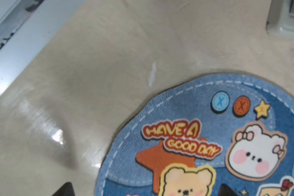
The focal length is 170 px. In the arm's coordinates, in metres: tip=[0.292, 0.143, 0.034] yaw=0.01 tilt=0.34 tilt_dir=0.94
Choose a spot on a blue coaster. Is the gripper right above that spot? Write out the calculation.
Blue coaster: pixel (203, 158)
Spot straight below the gripper: (147, 171)
Error right in the picture ≈ 0.041 m
Error up in the picture ≈ 0.005 m
Picture right, in the arm's axes = (cos(yaw), sin(yaw)) = (cos(0.01), sin(0.01)) = (1.000, 0.010)
Picture up, in the arm's axes = (-sin(yaw), cos(yaw)) = (-0.010, 1.000)
Move = error right × picture right + error up × picture up = 0.041 × (1.000, 0.010) + 0.005 × (-0.010, 1.000) = (0.041, 0.005) m
Target = tip + move = (0.292, 0.143) + (0.041, 0.005) = (0.333, 0.148) m
Distance to move = √(0.041² + 0.005²) = 0.041 m
Lined up (within 0.02 m)? 0.041 ≥ 0.02, so no
